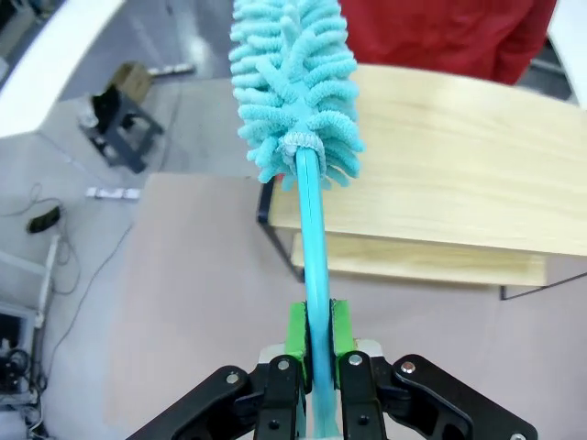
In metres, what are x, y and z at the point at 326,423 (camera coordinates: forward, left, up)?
(0.122, -0.012, -0.083)

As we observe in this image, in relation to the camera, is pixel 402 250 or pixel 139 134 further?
pixel 139 134

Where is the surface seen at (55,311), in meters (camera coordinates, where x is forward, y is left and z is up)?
(1.566, 1.452, -0.508)

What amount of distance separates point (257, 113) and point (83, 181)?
2220 millimetres

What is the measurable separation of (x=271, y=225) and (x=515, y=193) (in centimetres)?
23.7

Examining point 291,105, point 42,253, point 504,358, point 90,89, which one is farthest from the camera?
point 90,89

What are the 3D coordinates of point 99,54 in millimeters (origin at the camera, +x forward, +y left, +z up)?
(2338, 1797, 1547)

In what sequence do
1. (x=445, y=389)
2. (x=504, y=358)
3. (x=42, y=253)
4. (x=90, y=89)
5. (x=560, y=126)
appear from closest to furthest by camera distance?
(x=445, y=389) → (x=560, y=126) → (x=504, y=358) → (x=42, y=253) → (x=90, y=89)

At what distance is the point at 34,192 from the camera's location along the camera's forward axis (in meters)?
1.896

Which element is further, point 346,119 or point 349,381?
point 346,119

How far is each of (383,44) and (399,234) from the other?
14.71 inches

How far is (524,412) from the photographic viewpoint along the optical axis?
478 millimetres

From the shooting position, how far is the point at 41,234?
5.775ft

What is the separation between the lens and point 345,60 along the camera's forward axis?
0.139 metres

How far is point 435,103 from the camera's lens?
0.316m

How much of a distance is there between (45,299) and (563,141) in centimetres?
231.2

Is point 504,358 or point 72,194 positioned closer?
point 504,358

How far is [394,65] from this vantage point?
1.702 ft

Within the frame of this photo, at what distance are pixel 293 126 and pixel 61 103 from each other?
9.943 feet

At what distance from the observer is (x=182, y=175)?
72.6 cm

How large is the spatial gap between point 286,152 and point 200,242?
56.9 cm

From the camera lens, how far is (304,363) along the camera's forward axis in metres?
0.112

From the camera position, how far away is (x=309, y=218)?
0.442 feet
